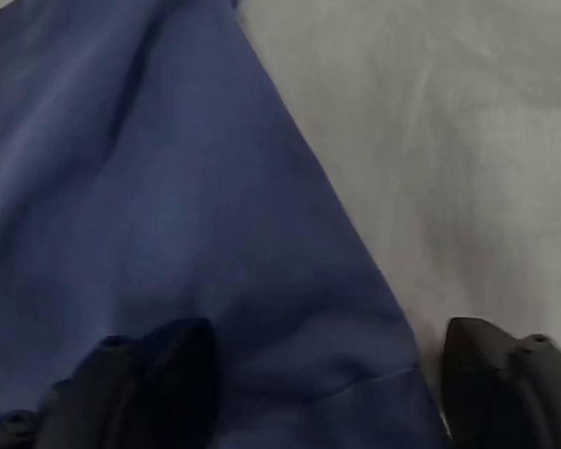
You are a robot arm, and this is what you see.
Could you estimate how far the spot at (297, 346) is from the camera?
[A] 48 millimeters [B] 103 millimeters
B

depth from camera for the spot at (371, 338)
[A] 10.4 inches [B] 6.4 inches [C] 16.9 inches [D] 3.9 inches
D

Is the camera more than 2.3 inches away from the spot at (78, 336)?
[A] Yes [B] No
A

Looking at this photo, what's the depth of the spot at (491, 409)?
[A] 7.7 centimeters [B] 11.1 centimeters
A

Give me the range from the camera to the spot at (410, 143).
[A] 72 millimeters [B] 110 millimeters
B

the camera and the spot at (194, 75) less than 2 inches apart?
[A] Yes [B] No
B

